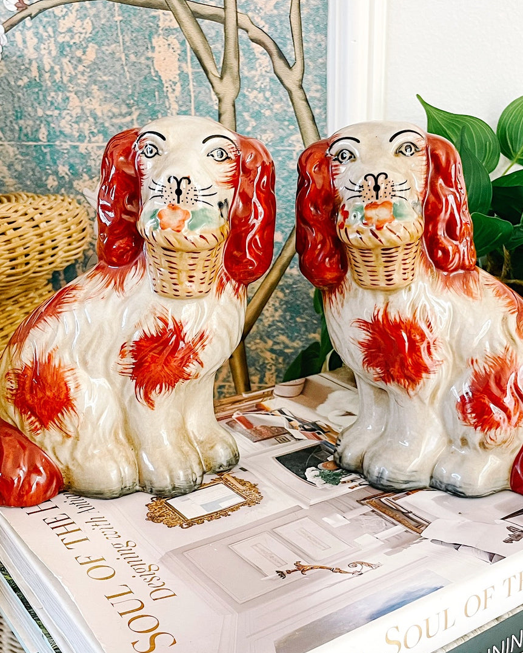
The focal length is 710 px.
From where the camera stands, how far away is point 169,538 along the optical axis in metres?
0.53

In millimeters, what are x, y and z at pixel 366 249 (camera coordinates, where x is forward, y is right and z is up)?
(521, 77, 56)

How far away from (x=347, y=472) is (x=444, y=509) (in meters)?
0.10

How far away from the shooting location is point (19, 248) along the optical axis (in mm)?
692

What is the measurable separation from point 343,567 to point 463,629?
0.09 metres

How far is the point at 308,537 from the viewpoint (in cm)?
54

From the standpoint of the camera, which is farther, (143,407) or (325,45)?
(325,45)

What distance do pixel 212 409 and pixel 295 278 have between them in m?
0.34

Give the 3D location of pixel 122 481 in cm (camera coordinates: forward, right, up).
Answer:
(58, -11, -13)

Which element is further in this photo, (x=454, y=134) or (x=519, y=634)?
(x=454, y=134)

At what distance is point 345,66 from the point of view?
2.80ft

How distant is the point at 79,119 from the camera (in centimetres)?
83

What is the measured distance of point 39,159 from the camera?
2.75 ft

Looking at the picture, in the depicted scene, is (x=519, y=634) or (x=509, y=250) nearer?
(x=519, y=634)

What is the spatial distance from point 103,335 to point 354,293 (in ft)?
0.65

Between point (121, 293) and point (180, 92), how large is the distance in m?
0.39

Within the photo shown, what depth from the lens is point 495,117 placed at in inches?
31.2

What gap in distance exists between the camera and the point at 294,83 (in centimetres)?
87

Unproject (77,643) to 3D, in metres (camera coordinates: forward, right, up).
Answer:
(0.44, -0.11, -0.20)

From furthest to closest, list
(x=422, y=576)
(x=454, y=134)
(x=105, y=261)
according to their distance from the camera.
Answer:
(x=454, y=134)
(x=105, y=261)
(x=422, y=576)

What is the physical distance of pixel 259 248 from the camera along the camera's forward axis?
22.2 inches

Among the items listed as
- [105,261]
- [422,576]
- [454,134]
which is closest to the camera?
[422,576]

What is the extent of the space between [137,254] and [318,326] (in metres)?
0.43
